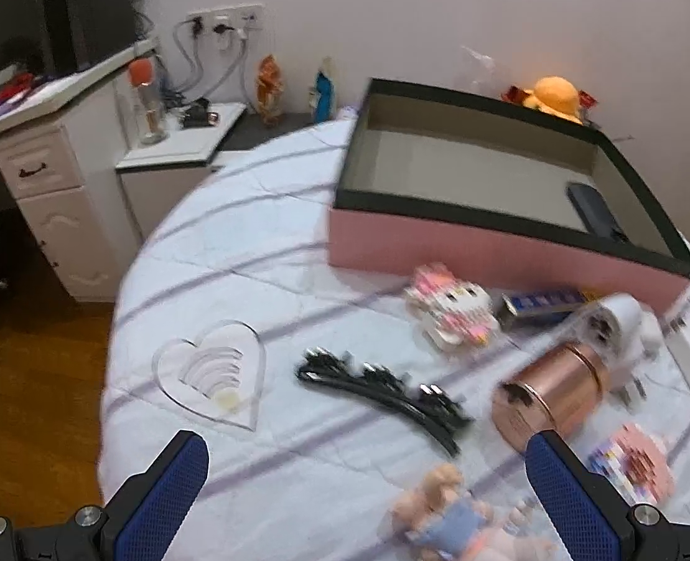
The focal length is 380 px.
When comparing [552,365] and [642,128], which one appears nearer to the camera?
[552,365]

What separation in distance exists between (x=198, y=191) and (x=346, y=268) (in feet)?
0.549

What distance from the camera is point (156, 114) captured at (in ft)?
3.110

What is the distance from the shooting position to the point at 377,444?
0.173m

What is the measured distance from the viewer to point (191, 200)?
12.24 inches

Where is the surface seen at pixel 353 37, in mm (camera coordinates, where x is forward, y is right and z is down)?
(1008, 17, -751)

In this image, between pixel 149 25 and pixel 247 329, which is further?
pixel 149 25

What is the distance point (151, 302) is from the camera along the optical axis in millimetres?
230

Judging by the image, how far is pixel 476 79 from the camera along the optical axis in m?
0.973

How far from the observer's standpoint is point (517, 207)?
315mm

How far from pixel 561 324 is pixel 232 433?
218mm

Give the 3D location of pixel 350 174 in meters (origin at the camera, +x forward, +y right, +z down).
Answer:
(0.278, 0.004, -0.079)

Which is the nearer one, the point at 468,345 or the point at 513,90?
the point at 468,345

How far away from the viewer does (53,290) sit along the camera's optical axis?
47.11 inches

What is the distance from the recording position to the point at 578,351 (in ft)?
0.555

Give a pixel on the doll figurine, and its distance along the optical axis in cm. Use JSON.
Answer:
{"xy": [463, 536], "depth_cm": 12.5}

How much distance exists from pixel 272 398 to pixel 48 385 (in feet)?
3.989

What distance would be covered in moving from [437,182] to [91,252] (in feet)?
3.476
